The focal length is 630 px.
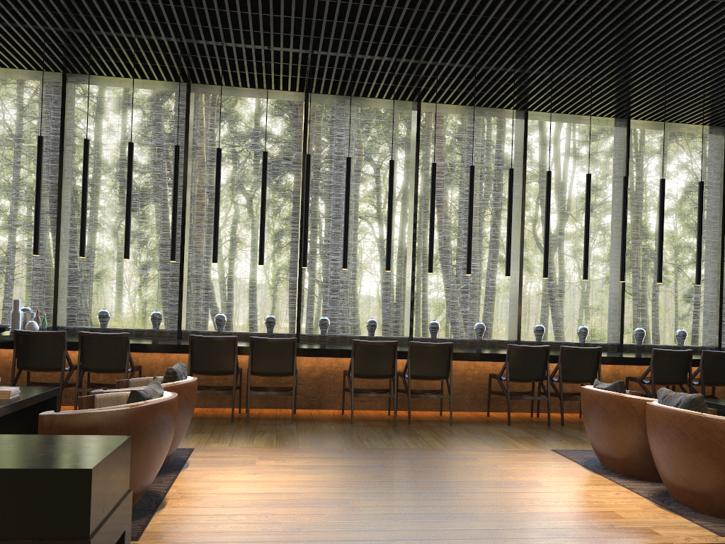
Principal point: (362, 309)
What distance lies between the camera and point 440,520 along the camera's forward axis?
3.33m

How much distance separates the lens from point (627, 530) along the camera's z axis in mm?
3273

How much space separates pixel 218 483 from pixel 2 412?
4.19ft

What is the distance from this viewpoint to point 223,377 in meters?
6.84

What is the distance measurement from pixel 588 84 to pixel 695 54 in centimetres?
127

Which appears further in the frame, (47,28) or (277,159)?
(277,159)

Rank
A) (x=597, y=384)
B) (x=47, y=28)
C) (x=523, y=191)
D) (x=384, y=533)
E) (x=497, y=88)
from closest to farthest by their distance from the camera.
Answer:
(x=384, y=533) → (x=597, y=384) → (x=47, y=28) → (x=497, y=88) → (x=523, y=191)

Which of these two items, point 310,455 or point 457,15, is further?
point 457,15

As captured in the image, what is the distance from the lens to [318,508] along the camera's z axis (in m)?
3.46

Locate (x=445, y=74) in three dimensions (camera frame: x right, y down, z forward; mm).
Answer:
(995, -2812, 7499)

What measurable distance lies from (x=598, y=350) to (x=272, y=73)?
4929 mm

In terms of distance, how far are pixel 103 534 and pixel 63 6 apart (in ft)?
20.3

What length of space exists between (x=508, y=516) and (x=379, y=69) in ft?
18.1

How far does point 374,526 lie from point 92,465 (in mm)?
1532

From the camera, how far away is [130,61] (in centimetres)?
731

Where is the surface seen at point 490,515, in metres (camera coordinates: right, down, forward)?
(0.70, 1.13, 3.45)

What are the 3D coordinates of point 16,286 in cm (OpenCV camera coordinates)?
(-1099, -72, 1991)

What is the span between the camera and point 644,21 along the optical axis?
19.4ft

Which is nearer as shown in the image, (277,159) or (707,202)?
(277,159)

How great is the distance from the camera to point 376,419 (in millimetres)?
6454

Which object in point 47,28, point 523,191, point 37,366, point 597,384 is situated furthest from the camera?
point 523,191

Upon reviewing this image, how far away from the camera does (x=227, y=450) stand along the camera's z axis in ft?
15.7

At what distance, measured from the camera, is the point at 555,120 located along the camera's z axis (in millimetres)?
8689
